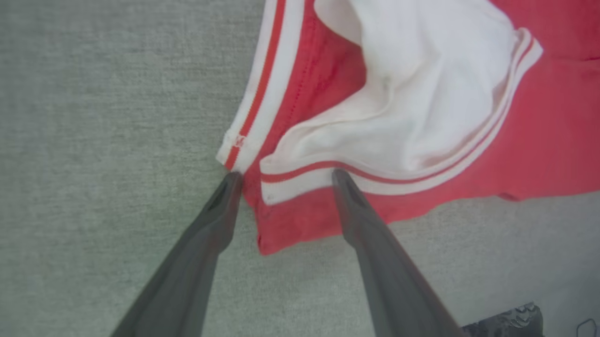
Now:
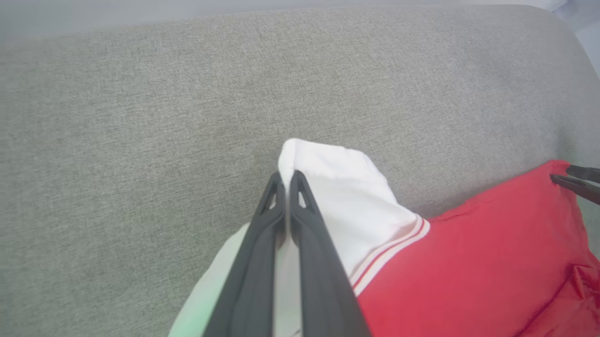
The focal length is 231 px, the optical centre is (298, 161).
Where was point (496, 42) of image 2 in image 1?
out of view
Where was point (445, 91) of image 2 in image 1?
out of view
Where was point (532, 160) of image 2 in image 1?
out of view
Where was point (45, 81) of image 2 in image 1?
out of view
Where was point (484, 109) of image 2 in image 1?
out of view
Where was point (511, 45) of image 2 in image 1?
out of view
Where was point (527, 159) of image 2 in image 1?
out of view
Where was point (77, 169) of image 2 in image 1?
out of view
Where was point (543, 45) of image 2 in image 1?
out of view
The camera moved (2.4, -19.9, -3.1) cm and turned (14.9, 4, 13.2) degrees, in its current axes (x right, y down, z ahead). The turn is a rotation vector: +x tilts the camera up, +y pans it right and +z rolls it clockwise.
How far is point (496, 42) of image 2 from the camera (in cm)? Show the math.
Match in image 1: out of view, so can't triangulate
Estimated depth ≈ 32.2 cm
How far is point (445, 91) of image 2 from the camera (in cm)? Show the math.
Match in image 1: out of view, so can't triangulate
Estimated depth ≈ 25.8 cm
